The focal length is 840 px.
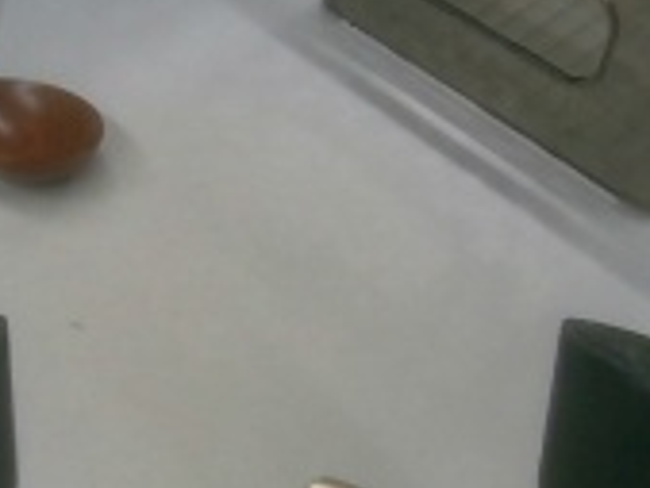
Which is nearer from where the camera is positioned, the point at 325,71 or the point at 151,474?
the point at 151,474

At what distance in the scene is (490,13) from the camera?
270 millimetres

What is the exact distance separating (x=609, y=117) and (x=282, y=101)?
0.10m

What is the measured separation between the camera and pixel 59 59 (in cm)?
31.2

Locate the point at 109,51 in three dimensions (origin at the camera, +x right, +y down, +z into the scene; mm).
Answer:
(-82, -73, 314)

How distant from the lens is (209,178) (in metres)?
0.28

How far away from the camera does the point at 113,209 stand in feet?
0.88

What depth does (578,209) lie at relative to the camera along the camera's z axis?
10.70 inches

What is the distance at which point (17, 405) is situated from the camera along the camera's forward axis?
0.22m

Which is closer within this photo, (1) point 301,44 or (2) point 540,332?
(2) point 540,332

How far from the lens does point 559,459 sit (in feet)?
0.33

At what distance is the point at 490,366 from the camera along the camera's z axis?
237 millimetres

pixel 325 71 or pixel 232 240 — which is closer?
pixel 232 240

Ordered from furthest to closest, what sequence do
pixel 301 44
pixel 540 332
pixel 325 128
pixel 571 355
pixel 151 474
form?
pixel 301 44 → pixel 325 128 → pixel 540 332 → pixel 151 474 → pixel 571 355

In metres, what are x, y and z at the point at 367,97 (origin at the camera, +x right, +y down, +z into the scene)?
(0.013, -0.050, 0.300)

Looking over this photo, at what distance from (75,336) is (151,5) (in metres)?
0.15

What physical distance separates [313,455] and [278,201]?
0.287 feet

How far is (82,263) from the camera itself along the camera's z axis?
0.25 meters

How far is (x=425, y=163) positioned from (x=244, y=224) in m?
0.06

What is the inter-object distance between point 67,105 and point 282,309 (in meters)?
0.10

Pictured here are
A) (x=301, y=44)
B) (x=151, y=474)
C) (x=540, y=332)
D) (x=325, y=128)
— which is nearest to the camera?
(x=151, y=474)

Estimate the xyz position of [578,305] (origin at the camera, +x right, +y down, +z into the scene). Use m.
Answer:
(0.071, 0.018, 0.250)

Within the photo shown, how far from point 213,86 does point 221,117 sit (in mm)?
16
